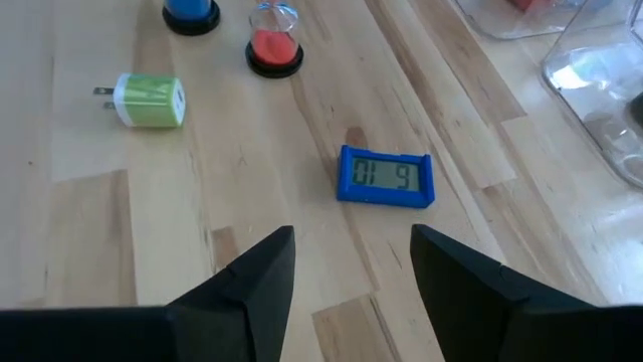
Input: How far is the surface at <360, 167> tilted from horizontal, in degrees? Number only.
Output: 2
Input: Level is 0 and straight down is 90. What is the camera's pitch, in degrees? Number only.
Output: 63
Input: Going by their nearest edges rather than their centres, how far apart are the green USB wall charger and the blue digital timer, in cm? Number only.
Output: 11
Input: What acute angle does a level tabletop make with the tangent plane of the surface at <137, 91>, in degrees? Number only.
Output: 9
